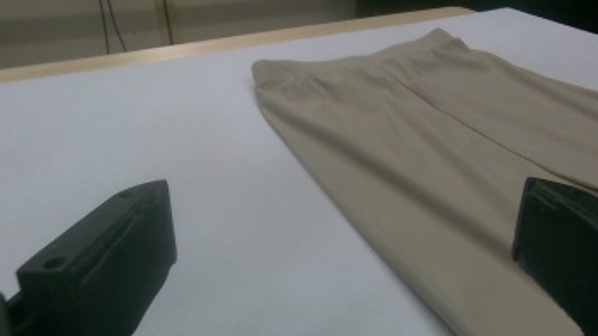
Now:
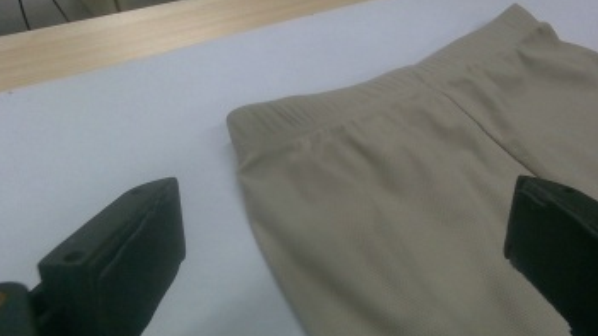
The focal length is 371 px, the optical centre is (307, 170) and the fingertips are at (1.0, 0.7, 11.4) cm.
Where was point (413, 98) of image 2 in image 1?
[357, 66]
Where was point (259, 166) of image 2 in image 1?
[267, 85]
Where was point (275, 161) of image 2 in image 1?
[275, 84]
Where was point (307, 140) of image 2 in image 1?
[292, 77]
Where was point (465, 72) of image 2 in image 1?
[393, 57]
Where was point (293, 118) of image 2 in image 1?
[287, 68]
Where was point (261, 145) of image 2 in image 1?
[268, 76]
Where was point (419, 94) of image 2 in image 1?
[361, 64]
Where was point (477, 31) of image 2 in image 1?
[409, 41]
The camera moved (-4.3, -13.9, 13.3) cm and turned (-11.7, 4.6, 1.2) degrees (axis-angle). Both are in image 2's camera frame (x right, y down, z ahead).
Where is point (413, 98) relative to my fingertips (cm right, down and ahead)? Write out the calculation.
In image 1: (357, 66)
Lens distortion: small
With the camera's turn undone = (357, 66) rotated by (11.7, -4.6, -1.2) degrees = (327, -22)
Disparity in y = -22 − 98 = -120 px
Pixels from centre = -22 − 170 = -192 px
Depth = (focal length × move down − pixels from centre × move ahead) ÷ disparity = (371 × (-13.9) − (-192) × 13.3) ÷ (-120) = (-5156.9 − (-2553.6)) ÷ (-120) = -2603.3 ÷ (-120) = 21.7 cm
Right of the camera = (x − centre x) × depth ÷ focal length = (413 − 307) × 21.7 ÷ 371 = 6.2 cm
Down from the camera = (y − centre y) × depth ÷ focal length = (98 − 170) × 21.7 ÷ 371 = -4.2 cm
From the fingertips = (right, down, depth) − fingertips = (6.2, -4.2, 21.7) − (1.0, 0.7, 11.4) = (5.2, -4.9, 10.3) cm
Between the fingers? no
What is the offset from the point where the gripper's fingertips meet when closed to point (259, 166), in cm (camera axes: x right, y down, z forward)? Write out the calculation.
In image 1: (267, 85)
Lens distortion: small
With the camera's turn undone = (267, 85) rotated by (11.7, -4.6, -1.2) degrees = (230, 0)
Disparity in y = 0 − 166 = -166 px
Pixels from centre = 0 − 170 = -170 px
Depth = (focal length × move down − pixels from centre × move ahead) ÷ disparity = (371 × (-13.9) − (-170) × 13.3) ÷ (-166) = (-5156.9 − (-2261)) ÷ (-166) = -2895.9 ÷ (-166) = 17.4 cm
Right of the camera = (x − centre x) × depth ÷ focal length = (259 − 307) × 17.4 ÷ 371 = -2.3 cm
Down from the camera = (y − centre y) × depth ÷ focal length = (166 − 170) × 17.4 ÷ 371 = -0.2 cm
From the fingertips = (right, down, depth) − fingertips = (-2.3, -0.2, 17.4) − (1.0, 0.7, 11.4) = (-3.3, -0.9, 6.0) cm
Between the fingers? no
